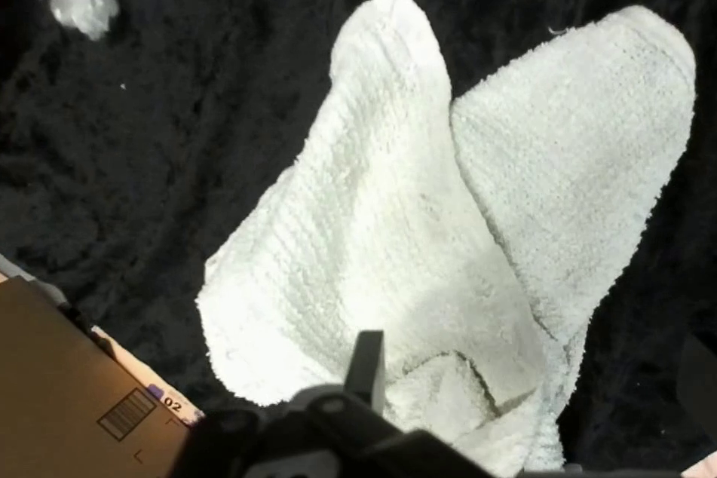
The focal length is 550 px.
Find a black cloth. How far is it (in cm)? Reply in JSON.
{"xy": [124, 136], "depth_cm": 25.6}
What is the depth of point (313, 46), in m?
0.227
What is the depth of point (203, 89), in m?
0.241
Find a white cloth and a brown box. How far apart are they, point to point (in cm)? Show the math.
White cloth: pixel (362, 251), depth ≈ 23.1 cm
Brown box: pixel (63, 436), depth ≈ 64.0 cm
Difference in the image plane ≈ 44.1 cm
Depth difference = 64.0 − 23.1 = 40.9 cm
Straight-line distance = √(difference in the image plane² + depth difference²) = √(44.1² + 40.9²) = 60.1 cm
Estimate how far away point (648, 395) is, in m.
0.259
